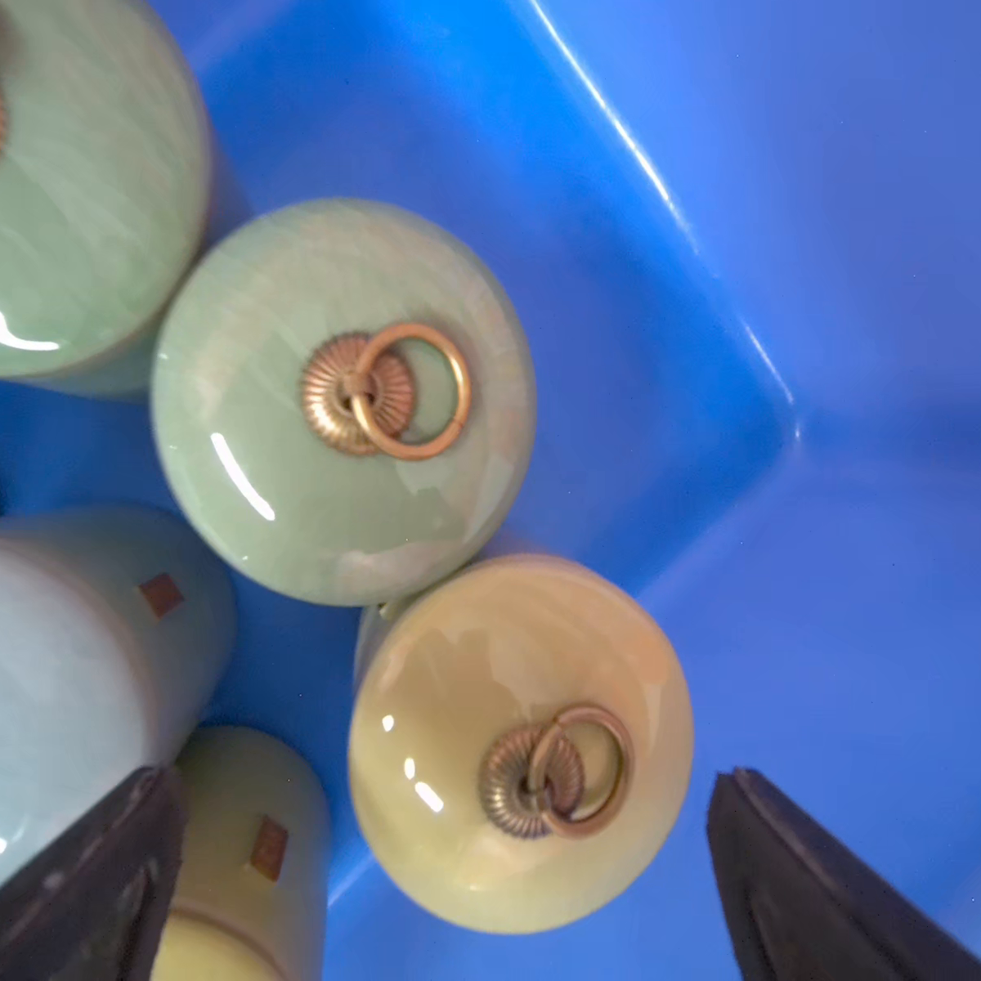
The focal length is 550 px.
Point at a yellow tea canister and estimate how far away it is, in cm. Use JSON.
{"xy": [490, 678], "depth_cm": 11.4}
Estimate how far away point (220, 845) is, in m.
0.134
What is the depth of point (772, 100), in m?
0.166
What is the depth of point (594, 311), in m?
0.212
